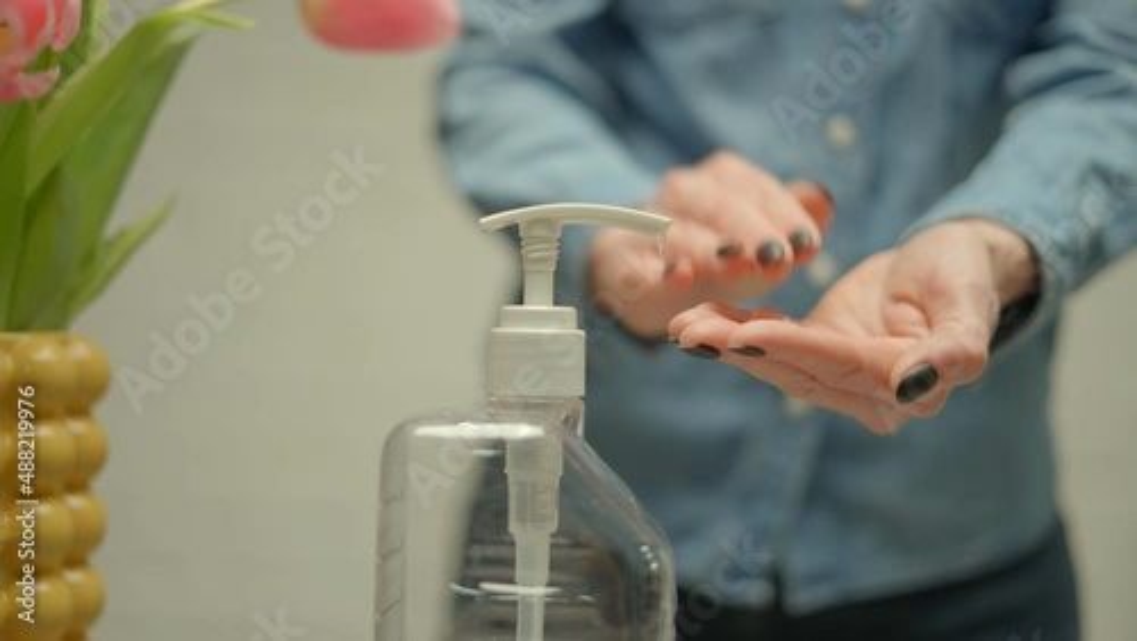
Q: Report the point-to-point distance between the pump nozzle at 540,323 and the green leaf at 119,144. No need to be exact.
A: ~19 cm
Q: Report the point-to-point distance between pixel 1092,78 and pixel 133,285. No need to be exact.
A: ~54 cm
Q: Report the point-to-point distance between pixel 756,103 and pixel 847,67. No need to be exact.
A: ~5 cm
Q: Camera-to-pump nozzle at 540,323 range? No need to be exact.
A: ~70 cm
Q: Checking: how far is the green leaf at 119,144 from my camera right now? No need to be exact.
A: ~79 cm
